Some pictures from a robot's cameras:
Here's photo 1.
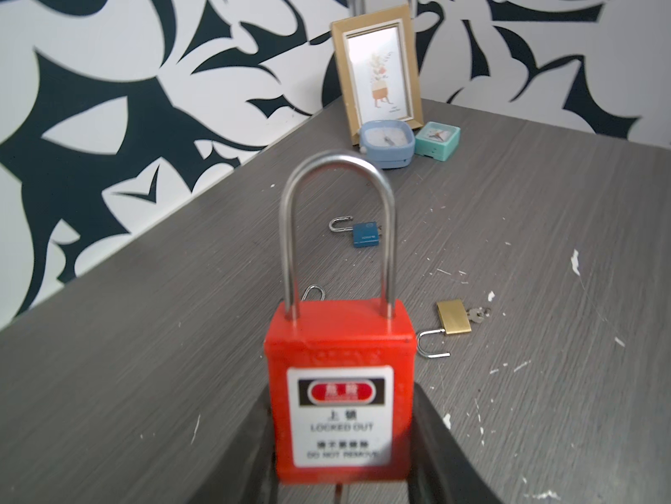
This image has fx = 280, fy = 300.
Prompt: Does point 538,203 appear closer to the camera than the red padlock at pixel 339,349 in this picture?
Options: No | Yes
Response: No

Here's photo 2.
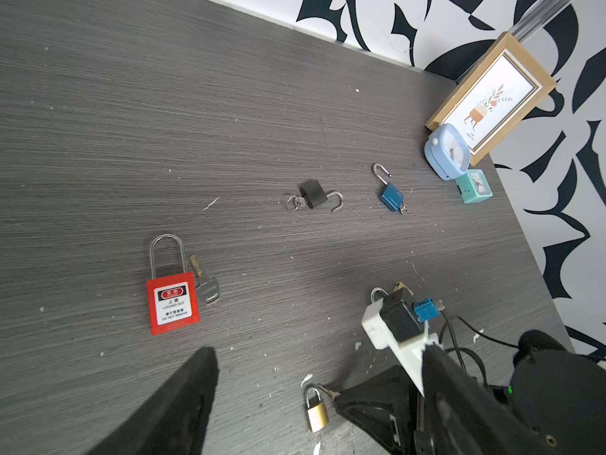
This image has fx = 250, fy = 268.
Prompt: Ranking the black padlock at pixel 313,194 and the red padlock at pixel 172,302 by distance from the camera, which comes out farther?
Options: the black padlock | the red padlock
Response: the black padlock

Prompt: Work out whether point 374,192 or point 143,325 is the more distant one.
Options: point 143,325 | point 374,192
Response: point 374,192

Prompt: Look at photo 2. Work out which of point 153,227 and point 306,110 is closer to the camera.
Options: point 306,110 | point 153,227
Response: point 153,227

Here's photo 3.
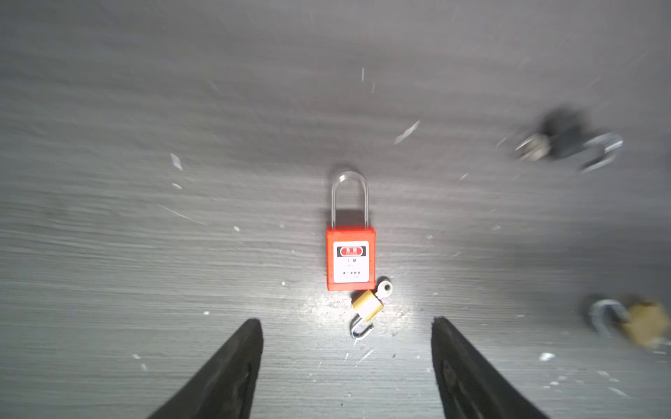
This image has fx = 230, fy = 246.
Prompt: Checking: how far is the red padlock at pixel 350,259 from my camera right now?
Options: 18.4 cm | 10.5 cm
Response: 18.4 cm

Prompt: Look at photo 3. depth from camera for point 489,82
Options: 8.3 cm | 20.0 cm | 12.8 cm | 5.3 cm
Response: 20.0 cm

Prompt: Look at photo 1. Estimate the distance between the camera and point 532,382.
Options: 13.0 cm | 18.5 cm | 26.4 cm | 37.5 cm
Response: 26.4 cm

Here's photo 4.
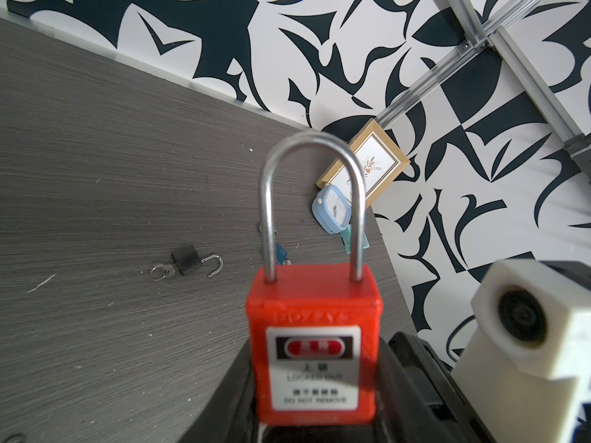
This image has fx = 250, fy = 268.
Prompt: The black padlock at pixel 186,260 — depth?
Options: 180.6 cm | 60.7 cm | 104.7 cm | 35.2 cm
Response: 35.2 cm

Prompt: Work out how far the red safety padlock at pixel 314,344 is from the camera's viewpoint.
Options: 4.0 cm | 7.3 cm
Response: 7.3 cm

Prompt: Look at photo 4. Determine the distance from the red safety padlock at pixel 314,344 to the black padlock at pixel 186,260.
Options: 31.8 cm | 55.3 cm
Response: 31.8 cm

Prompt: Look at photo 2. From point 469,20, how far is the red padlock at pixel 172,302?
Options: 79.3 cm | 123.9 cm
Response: 79.3 cm

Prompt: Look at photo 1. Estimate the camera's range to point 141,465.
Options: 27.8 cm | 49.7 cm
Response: 27.8 cm

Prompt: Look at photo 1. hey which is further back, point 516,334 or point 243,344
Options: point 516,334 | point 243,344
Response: point 243,344

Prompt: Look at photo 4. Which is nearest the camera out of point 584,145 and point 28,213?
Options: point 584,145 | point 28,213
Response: point 28,213

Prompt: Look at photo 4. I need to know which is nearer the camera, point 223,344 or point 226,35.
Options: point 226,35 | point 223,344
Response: point 223,344

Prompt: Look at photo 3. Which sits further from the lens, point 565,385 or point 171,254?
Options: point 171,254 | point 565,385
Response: point 565,385

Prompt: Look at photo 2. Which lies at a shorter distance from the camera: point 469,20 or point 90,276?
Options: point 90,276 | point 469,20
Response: point 90,276

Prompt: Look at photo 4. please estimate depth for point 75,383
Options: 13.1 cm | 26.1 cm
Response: 26.1 cm

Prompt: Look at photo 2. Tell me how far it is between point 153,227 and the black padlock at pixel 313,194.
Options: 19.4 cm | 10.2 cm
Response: 19.4 cm

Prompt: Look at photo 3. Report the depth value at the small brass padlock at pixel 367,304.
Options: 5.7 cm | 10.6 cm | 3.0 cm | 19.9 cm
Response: 19.9 cm

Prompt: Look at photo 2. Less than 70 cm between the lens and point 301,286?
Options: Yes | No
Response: Yes

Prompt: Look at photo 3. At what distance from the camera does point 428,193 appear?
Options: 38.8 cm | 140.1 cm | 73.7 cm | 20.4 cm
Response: 20.4 cm

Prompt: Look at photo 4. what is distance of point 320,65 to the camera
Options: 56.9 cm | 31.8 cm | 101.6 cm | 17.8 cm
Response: 56.9 cm

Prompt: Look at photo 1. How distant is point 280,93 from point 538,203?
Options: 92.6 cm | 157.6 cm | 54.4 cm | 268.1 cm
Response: 54.4 cm

